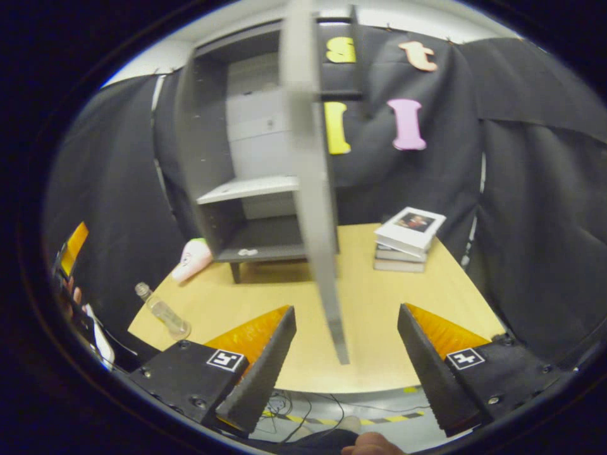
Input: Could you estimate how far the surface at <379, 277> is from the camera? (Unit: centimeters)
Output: 54.3 cm
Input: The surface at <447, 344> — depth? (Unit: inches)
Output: 2.7 in
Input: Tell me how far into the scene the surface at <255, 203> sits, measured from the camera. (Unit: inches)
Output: 26.6 in
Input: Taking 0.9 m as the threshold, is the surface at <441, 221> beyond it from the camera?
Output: Nope
